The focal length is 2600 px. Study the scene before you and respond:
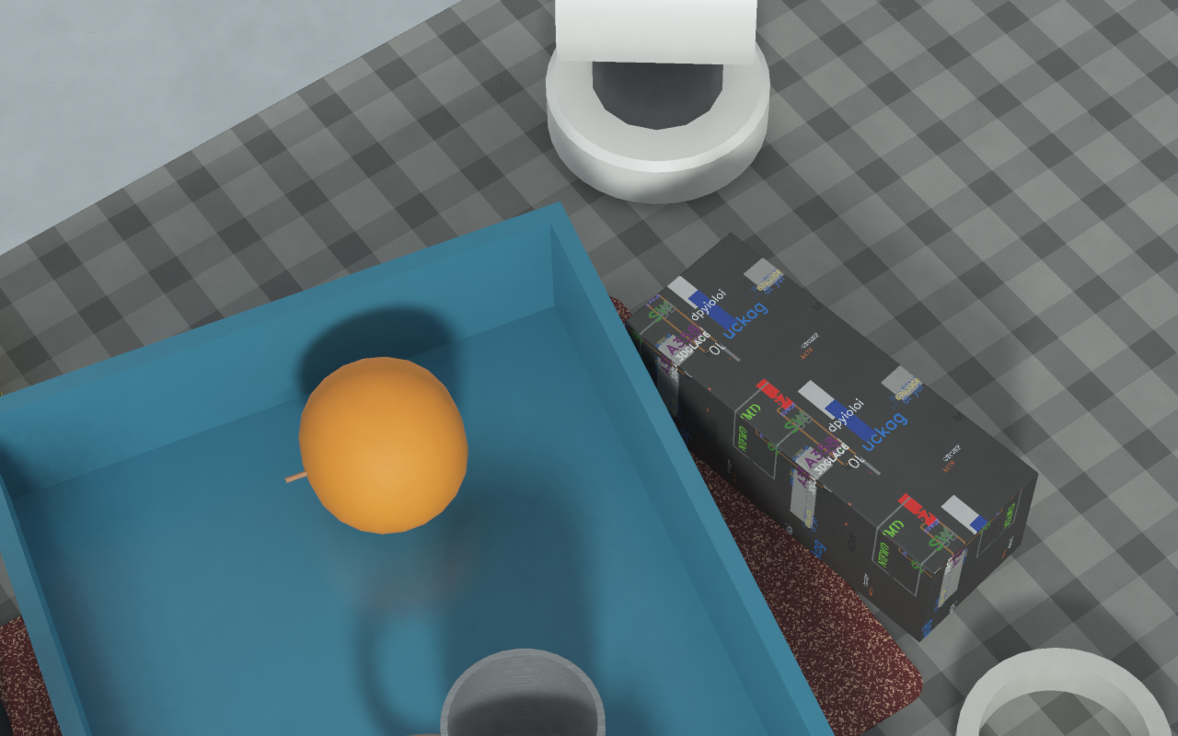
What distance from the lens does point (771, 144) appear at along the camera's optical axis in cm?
135.6

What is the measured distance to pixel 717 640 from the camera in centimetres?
119.9

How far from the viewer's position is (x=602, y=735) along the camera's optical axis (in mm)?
1088

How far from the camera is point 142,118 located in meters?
2.191

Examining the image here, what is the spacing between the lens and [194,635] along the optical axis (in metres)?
1.205

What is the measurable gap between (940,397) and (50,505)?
1.396ft

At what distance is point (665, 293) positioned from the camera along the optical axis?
1.223m

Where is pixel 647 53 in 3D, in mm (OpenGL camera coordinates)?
(28, 152, -1256)

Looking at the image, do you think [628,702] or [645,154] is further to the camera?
[645,154]

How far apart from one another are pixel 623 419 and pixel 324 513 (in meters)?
0.150

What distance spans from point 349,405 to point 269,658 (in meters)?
0.125

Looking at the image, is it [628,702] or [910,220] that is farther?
[910,220]

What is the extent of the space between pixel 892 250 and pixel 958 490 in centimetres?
19.4

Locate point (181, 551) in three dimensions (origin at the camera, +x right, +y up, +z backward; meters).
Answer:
(-0.193, -0.087, -1.229)

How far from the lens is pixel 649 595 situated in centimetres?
121.2

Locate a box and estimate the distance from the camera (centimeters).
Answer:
(832, 436), 117.9 centimeters

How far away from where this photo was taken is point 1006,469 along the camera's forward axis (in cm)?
116.8
